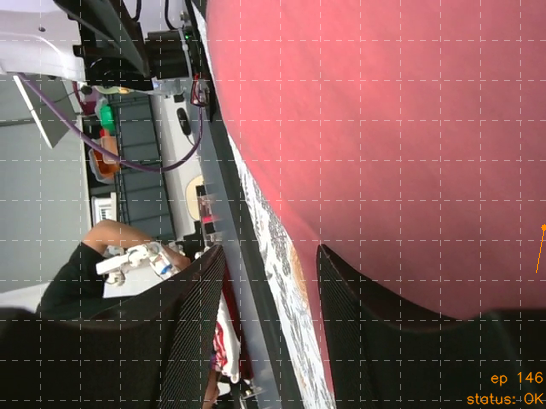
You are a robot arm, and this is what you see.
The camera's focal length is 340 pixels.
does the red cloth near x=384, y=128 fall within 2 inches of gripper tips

No

